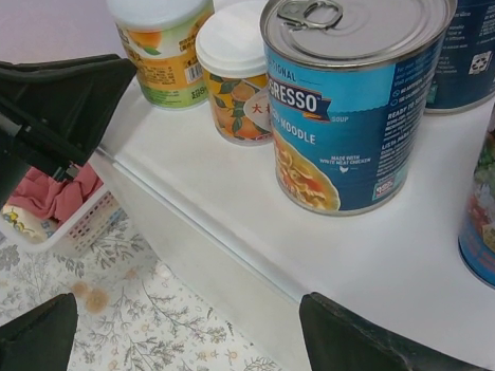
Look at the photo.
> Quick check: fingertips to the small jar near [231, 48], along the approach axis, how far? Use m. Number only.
0.178
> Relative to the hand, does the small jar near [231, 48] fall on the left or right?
right
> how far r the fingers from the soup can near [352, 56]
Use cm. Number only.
12.6
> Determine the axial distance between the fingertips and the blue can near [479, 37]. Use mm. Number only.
144
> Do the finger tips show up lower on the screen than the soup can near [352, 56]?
yes
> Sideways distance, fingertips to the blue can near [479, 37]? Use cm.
15.3 right
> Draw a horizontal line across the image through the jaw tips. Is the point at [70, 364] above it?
no
